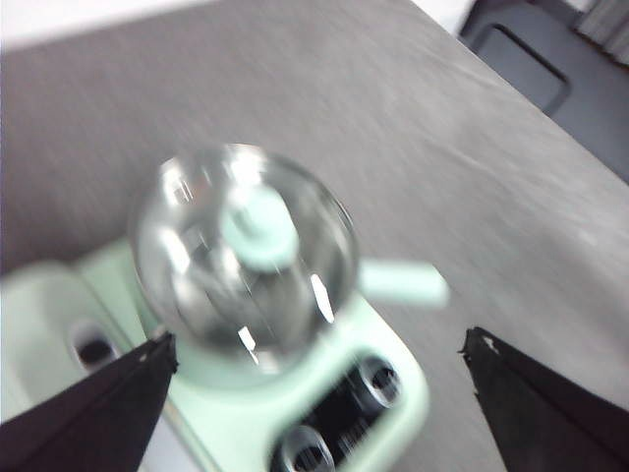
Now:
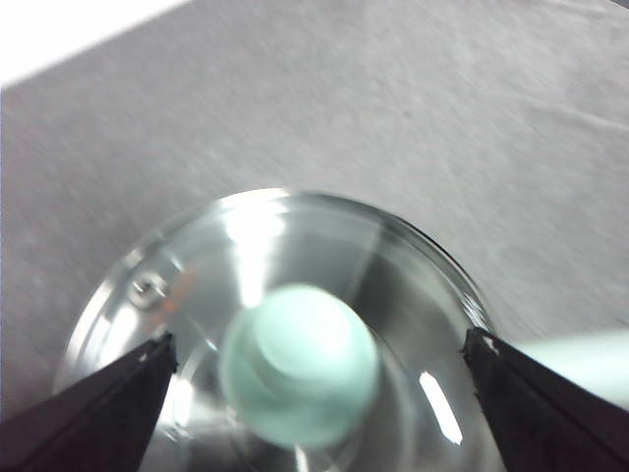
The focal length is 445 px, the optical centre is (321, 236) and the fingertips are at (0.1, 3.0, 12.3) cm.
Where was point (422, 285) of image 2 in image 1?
[330, 232]
